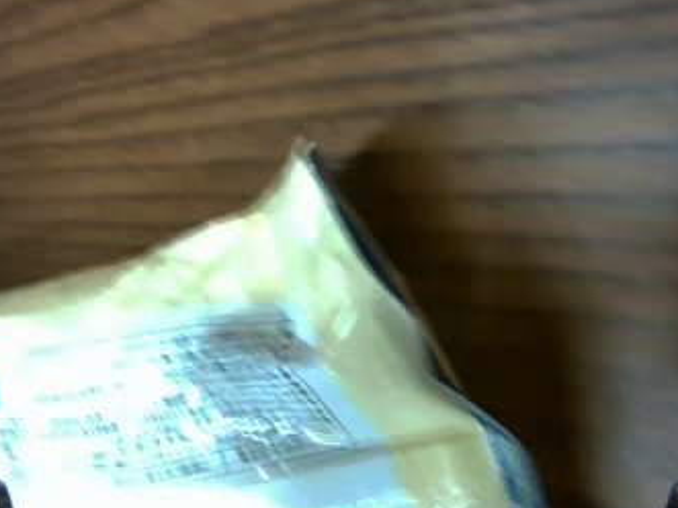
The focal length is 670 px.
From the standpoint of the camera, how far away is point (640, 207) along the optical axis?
0.112 metres

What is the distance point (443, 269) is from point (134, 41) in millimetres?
93

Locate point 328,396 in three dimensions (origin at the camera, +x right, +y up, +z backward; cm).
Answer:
(-0.2, -2.6, -11.9)

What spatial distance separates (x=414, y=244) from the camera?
13.5cm

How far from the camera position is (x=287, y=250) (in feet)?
0.381

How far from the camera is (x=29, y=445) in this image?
0.163 meters

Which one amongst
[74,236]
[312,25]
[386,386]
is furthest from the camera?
[74,236]

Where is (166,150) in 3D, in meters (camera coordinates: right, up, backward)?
(-0.042, 0.025, -0.163)

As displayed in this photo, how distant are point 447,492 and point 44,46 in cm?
15.0

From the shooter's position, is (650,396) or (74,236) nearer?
(650,396)

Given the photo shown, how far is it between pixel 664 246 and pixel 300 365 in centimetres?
6.6

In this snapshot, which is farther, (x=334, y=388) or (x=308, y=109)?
(x=308, y=109)

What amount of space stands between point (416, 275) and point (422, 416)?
0.033m

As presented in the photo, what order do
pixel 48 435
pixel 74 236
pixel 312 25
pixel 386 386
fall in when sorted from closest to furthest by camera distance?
pixel 386 386
pixel 312 25
pixel 48 435
pixel 74 236

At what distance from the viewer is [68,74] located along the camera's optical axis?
17.5 centimetres

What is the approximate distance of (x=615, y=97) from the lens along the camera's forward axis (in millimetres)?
111

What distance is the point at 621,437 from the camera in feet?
0.401

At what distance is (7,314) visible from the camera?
0.157m

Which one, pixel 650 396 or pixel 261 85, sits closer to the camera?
pixel 650 396

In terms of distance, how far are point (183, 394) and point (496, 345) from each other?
0.209 feet

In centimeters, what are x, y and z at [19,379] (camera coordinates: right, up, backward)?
(-7.7, -3.1, -15.9)

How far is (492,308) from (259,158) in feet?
0.199

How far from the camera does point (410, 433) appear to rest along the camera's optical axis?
4.52 inches
